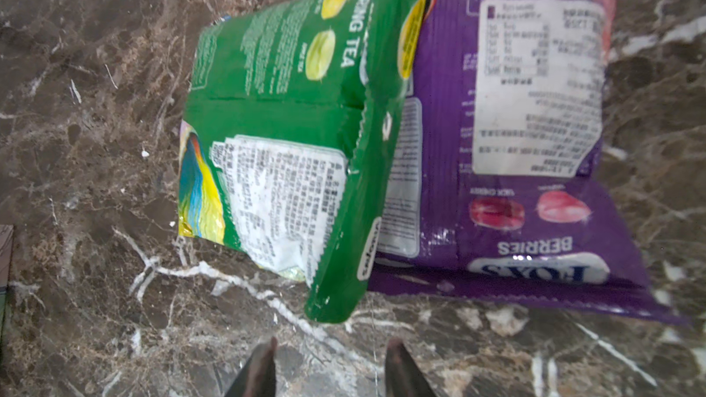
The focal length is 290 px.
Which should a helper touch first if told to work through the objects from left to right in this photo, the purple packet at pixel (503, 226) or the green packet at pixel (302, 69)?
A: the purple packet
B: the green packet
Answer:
B
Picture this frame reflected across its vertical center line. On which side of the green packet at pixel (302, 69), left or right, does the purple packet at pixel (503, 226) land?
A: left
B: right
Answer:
A
